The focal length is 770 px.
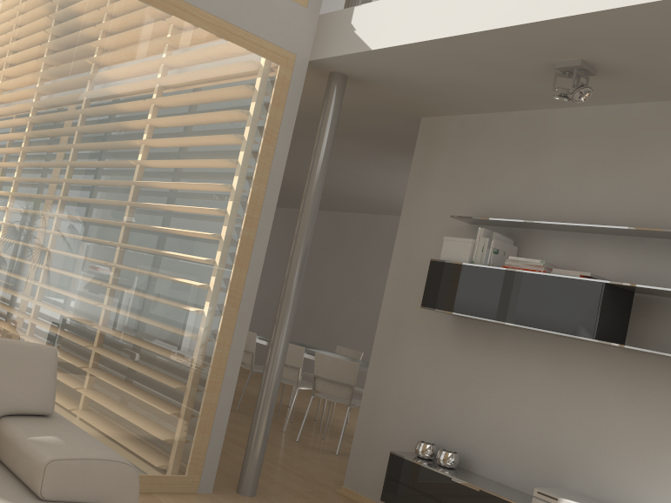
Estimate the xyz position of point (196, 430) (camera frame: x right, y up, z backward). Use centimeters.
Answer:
(-81, -104, -451)

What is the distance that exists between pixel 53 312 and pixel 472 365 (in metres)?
2.45

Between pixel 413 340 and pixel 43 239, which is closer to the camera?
pixel 43 239

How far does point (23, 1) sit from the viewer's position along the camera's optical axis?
3698mm

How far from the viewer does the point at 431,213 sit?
17.3ft

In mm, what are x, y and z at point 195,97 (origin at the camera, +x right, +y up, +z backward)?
(-784, 865, -4322)

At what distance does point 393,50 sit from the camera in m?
4.29

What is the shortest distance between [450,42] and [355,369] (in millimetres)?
3490

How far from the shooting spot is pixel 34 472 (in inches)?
99.9

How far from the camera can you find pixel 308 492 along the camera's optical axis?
5.15 m

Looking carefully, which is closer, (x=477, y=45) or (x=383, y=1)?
(x=477, y=45)

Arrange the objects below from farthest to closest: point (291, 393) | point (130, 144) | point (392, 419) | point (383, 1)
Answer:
point (291, 393) > point (392, 419) > point (383, 1) > point (130, 144)

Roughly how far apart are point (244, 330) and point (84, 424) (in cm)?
106

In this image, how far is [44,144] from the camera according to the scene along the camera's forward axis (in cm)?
382

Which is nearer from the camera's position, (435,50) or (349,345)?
(435,50)

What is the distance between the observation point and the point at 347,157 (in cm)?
756

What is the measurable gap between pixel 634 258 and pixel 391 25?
5.99 feet

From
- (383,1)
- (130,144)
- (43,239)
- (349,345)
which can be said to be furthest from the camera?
(349,345)

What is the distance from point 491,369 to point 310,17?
242cm

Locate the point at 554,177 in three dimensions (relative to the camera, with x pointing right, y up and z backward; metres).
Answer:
(1.30, 0.44, -4.58)

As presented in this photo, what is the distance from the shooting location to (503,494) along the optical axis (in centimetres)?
410

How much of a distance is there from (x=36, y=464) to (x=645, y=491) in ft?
9.33

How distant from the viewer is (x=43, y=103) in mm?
3798
